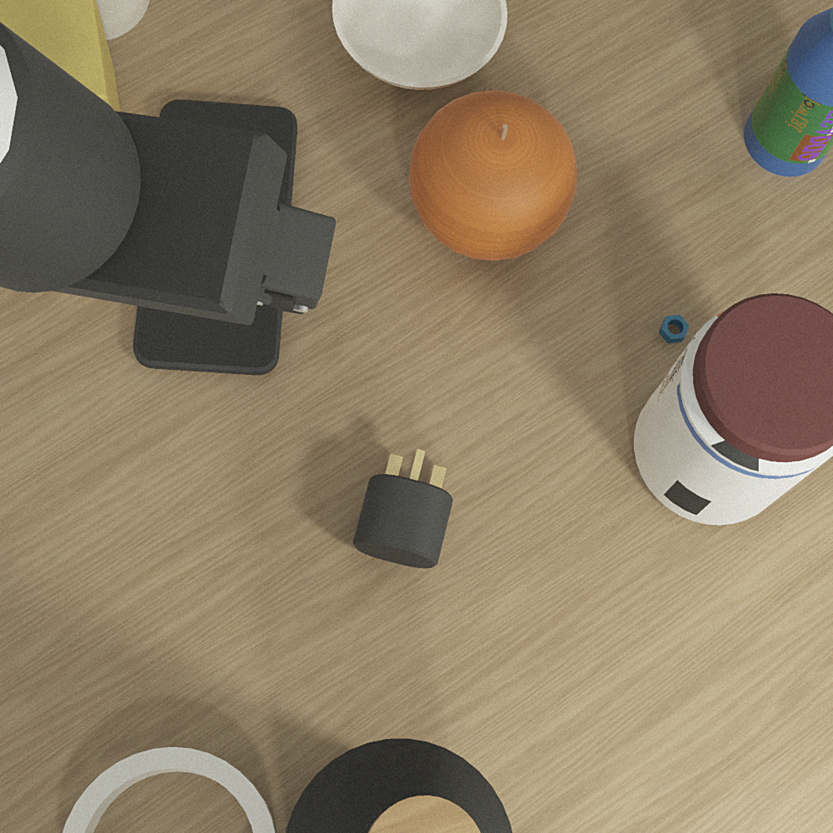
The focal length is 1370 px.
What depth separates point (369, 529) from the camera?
63.4 centimetres

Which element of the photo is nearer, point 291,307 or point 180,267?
point 180,267

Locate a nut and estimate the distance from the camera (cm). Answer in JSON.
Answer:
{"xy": [677, 322], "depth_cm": 70.7}

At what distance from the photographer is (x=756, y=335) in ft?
1.904

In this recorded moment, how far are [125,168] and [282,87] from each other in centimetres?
39.0

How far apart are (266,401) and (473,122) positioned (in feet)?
0.559

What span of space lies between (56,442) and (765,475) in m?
0.336

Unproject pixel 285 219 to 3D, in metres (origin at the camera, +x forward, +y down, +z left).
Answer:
(0.401, -0.058, 0.038)

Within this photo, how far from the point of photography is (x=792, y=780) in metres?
0.644

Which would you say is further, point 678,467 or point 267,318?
point 267,318

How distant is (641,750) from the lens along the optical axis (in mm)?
643

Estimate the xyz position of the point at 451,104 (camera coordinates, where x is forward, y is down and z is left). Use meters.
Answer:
(0.671, -0.153, -0.017)

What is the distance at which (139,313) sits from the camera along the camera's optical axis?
685 mm

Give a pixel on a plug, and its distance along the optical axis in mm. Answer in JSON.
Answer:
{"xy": [404, 516], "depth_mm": 634}

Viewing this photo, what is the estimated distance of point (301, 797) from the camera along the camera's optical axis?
44.7 centimetres

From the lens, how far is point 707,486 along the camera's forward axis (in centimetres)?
62.2

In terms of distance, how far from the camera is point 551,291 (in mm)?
712

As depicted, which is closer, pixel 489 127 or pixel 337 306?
pixel 489 127

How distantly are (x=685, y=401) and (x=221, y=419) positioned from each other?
0.230 metres
